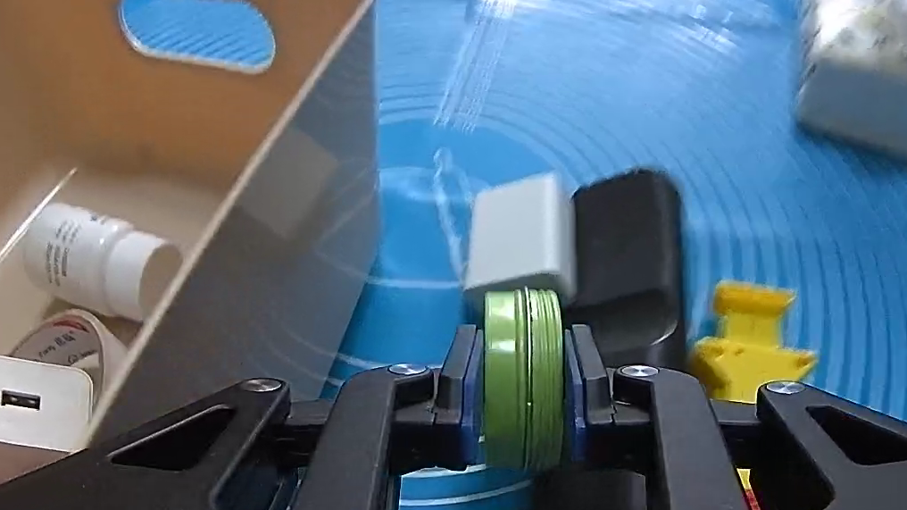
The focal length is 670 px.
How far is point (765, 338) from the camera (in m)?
0.222
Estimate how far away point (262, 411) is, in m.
0.080
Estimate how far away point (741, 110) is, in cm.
33.9
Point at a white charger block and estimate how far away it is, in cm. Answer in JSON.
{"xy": [520, 238], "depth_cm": 23.4}
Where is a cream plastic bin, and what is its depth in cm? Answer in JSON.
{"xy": [9, 96], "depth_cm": 23.4}
